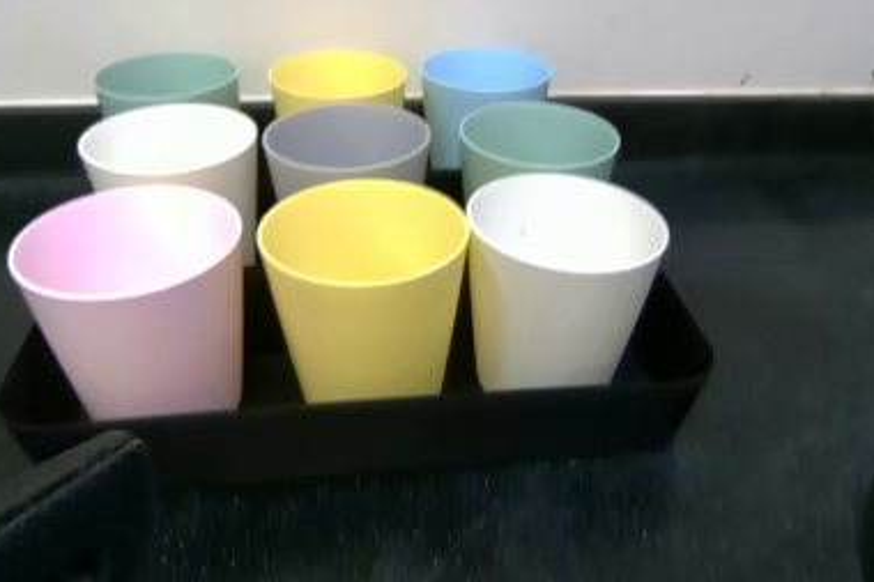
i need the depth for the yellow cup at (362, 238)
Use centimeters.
roughly 30.2cm
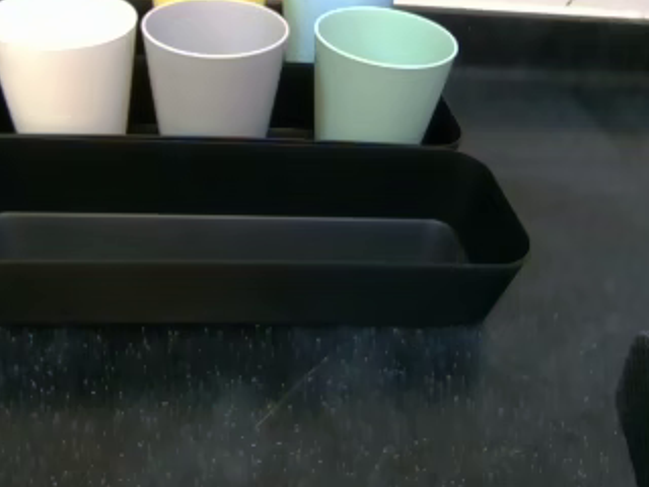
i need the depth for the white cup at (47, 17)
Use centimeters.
roughly 35.3cm
